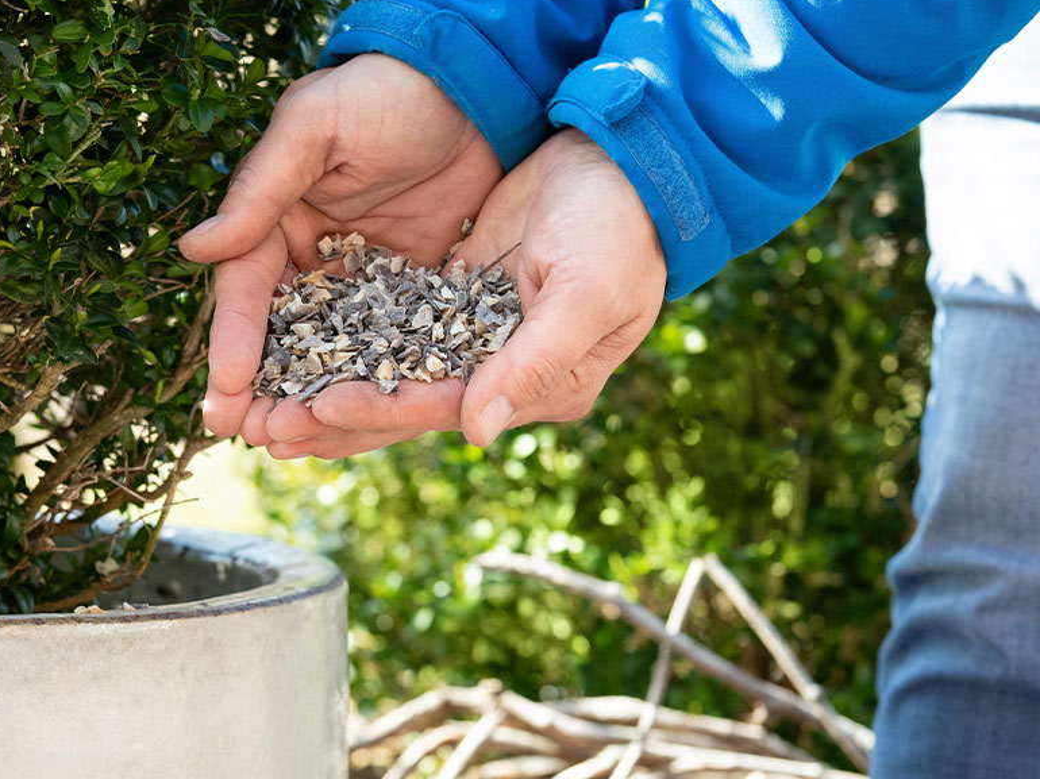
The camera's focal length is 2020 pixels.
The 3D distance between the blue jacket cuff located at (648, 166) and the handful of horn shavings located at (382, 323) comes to 0.123 meters.
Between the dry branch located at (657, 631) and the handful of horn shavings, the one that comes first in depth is the handful of horn shavings.
